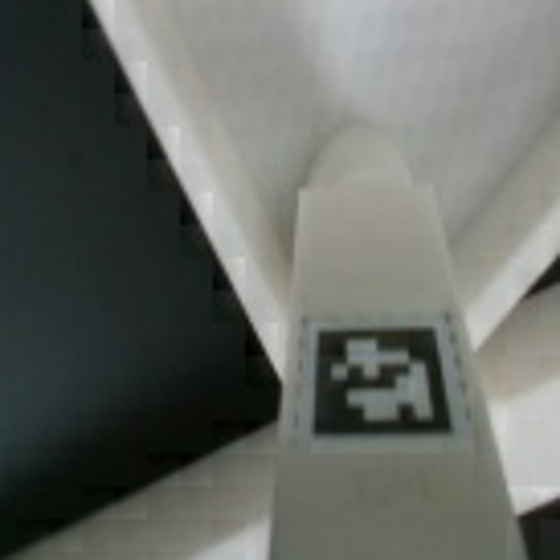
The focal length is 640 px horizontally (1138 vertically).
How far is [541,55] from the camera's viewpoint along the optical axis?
16.8 cm

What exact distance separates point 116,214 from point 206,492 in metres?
0.050

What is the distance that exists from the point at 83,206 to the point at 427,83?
0.096 m

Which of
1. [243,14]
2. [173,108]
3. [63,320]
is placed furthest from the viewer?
[63,320]

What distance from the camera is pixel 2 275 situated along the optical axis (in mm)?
190

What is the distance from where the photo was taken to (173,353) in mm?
193

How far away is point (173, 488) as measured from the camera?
0.631 feet

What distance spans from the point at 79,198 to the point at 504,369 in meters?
0.119

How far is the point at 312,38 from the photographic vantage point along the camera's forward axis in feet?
0.557

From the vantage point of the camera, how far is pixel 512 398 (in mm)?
163

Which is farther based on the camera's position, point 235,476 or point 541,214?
point 235,476

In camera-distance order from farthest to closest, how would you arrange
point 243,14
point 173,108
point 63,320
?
point 63,320
point 243,14
point 173,108

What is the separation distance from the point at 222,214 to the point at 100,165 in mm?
46

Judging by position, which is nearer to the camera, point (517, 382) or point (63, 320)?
point (517, 382)

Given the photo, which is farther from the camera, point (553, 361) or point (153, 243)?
point (153, 243)

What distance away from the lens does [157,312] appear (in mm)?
191

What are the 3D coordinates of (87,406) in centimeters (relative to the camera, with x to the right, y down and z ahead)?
(-5.6, 2.1, 19.7)

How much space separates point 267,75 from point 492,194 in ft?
0.212

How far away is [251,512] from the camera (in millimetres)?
175

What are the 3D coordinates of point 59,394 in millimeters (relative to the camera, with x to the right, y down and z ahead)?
(-64, 19, 197)

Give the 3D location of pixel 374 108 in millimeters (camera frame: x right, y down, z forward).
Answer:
(25, -26, 173)

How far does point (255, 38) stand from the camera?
17.0 cm

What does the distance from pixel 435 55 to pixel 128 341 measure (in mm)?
98
